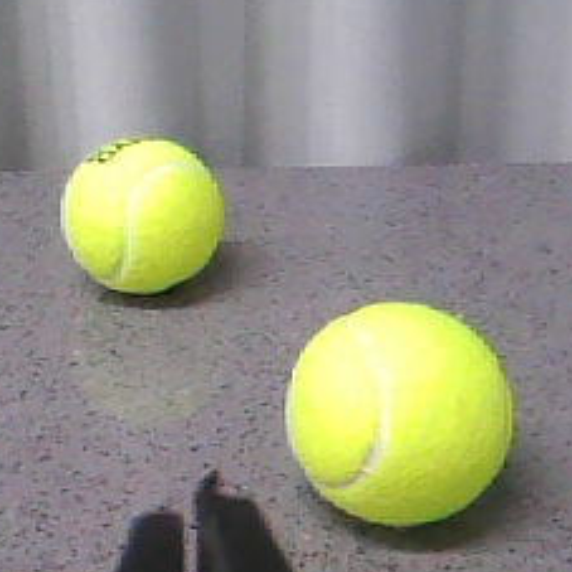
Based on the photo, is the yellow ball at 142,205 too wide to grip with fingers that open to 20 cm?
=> no
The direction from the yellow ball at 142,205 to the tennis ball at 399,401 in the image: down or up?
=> down
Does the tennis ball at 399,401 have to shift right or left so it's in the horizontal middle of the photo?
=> left
